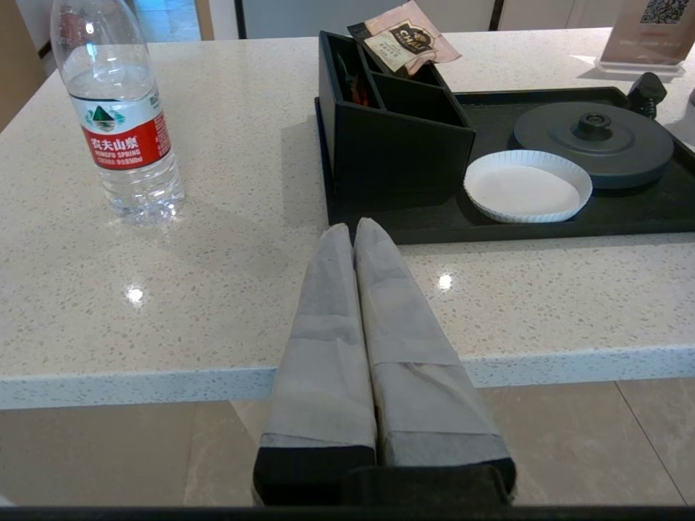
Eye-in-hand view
> Depth to pixel 18,429, please. Measure in mm.
~440 mm.
> From where the camera sits, does pixel 234,330 lie nearer than pixel 470,53? Reply YES or NO.
YES.
> Is the gap between the camera and pixel 235,93 smaller than 460 mm? Reply YES or NO.
NO.
> closer one? pixel 226,208 / pixel 93,449
Pixel 226,208.
